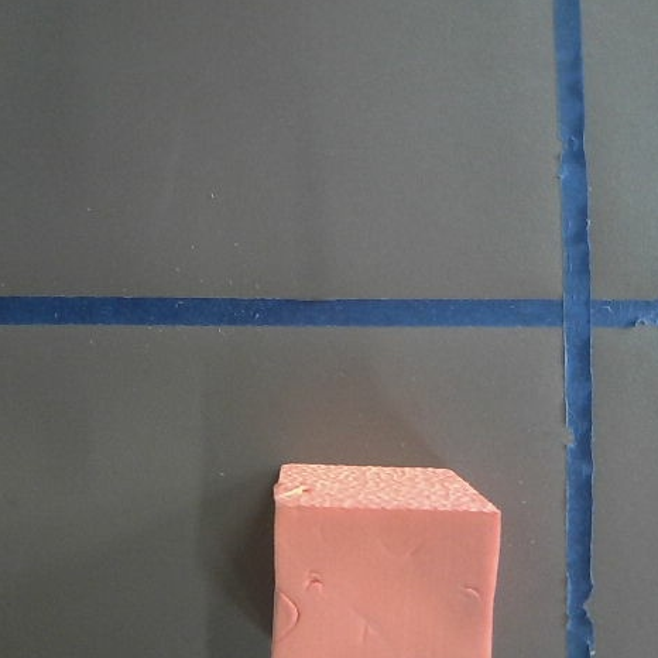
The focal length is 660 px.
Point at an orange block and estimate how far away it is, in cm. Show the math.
Position in the image: (387, 551)
Endpoints: (276, 567), (496, 570)
Size in the image = sqrt((496 - 276)^2 + (570 - 567)^2) = 220 px
Actual size: about 5.6 cm
Depth = focal length * actual size / size in the image = 660 * 5.6 / 220 = 16.8 cm
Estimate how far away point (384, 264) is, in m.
0.230
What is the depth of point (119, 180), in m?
0.229
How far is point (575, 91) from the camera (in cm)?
23.3
